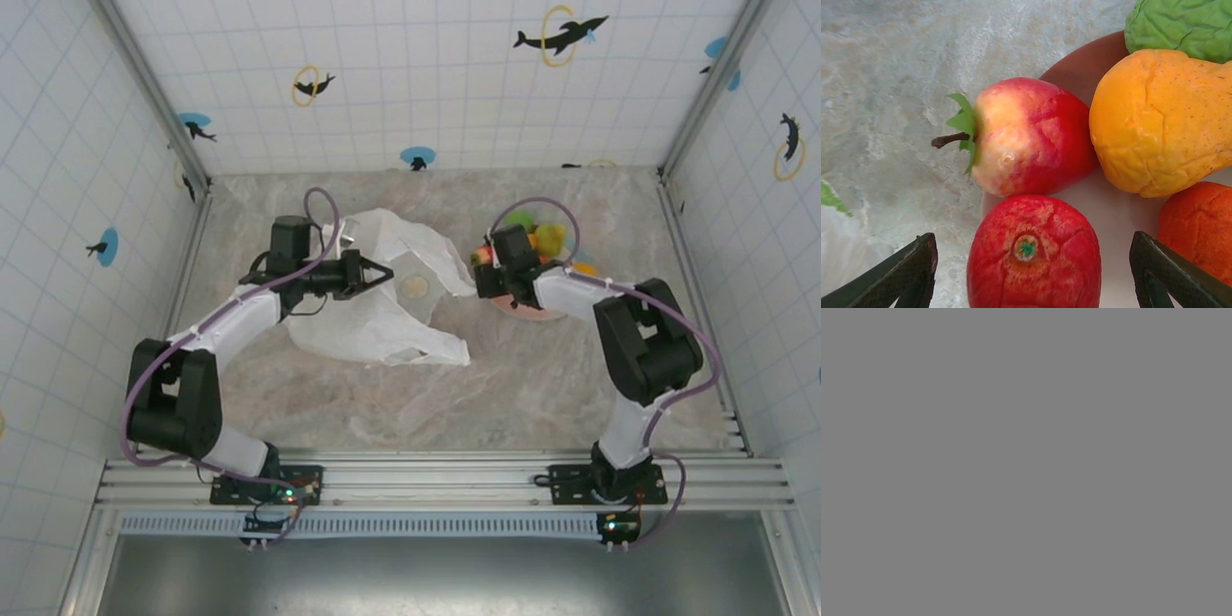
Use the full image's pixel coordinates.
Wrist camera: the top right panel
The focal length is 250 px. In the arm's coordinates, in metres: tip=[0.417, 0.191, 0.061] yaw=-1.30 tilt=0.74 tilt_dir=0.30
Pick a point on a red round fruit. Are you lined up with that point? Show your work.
Red round fruit: at (1033, 257)
Spot straight below the gripper: (1034, 246)
Error right in the image ≈ -0.001 m
Error up in the image ≈ -0.002 m
Image right, in the arm's axes = (cos(yaw), sin(yaw)) = (cos(-1.30), sin(-1.30)) = (0.267, -0.964)
Image up, in the arm's axes = (-sin(yaw), cos(yaw)) = (0.964, 0.267)
Move = error right * image right + error up * image up = -0.001 * (0.267, -0.964) + (-0.002) * (0.964, 0.267) = (-0.002, 0.000) m
New position = tip + move = (0.417, 0.191) + (-0.002, 0.000) = (0.415, 0.191) m
Length of the move = sqrt((-0.002)^2 + 0.000^2) = 0.002 m
Lined up (within 0.02 m)? 0.002 < 0.02, so yes
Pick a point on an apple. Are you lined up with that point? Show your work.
Apple: at (1026, 134)
Spot straight below the gripper: (1034, 246)
Error right in the image ≈ -0.003 m
Error up in the image ≈ 0.043 m
Image right, in the arm's axes = (cos(yaw), sin(yaw)) = (cos(-1.30), sin(-1.30)) = (0.267, -0.964)
Image up, in the arm's axes = (-sin(yaw), cos(yaw)) = (0.964, 0.267)
Move = error right * image right + error up * image up = -0.003 * (0.267, -0.964) + 0.043 * (0.964, 0.267) = (0.041, 0.014) m
New position = tip + move = (0.417, 0.191) + (0.041, 0.014) = (0.458, 0.205) m
Length of the move = sqrt(0.041^2 + 0.014^2) = 0.043 m
Lined up (within 0.02 m)? 0.043 >= 0.02, so no
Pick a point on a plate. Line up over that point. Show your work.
Plate: at (1078, 64)
Spot straight below the gripper: (1034, 246)
Error right in the image ≈ 0.028 m
Error up in the image ≈ 0.109 m
Image right, in the arm's axes = (cos(yaw), sin(yaw)) = (cos(-1.30), sin(-1.30)) = (0.267, -0.964)
Image up, in the arm's axes = (-sin(yaw), cos(yaw)) = (0.964, 0.267)
Move = error right * image right + error up * image up = 0.028 * (0.267, -0.964) + 0.109 * (0.964, 0.267) = (0.113, 0.002) m
New position = tip + move = (0.417, 0.191) + (0.113, 0.002) = (0.530, 0.193) m
Length of the move = sqrt(0.113^2 + 0.002^2) = 0.113 m
Lined up before moving (within 0.02 m)? 0.113 >= 0.02, so no
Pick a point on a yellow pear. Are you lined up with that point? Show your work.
Yellow pear: at (1155, 123)
Spot straight below the gripper: (1034, 246)
Error right in the image ≈ 0.046 m
Error up in the image ≈ 0.044 m
Image right, in the arm's axes = (cos(yaw), sin(yaw)) = (cos(-1.30), sin(-1.30)) = (0.267, -0.964)
Image up, in the arm's axes = (-sin(yaw), cos(yaw)) = (0.964, 0.267)
Move = error right * image right + error up * image up = 0.046 * (0.267, -0.964) + 0.044 * (0.964, 0.267) = (0.055, -0.033) m
New position = tip + move = (0.417, 0.191) + (0.055, -0.033) = (0.472, 0.158) m
Length of the move = sqrt(0.055^2 + (-0.033)^2) = 0.064 m
Lined up (within 0.02 m)? 0.064 >= 0.02, so no
